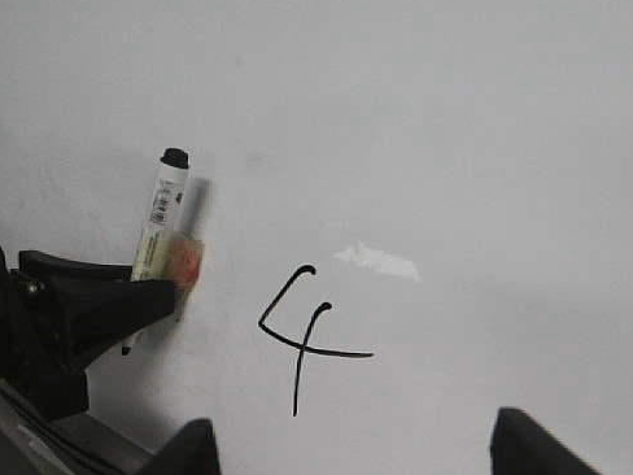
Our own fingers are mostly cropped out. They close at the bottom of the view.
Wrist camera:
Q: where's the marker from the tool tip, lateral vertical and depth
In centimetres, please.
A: left: 9.6 cm; up: 0.9 cm; forward: 24.9 cm
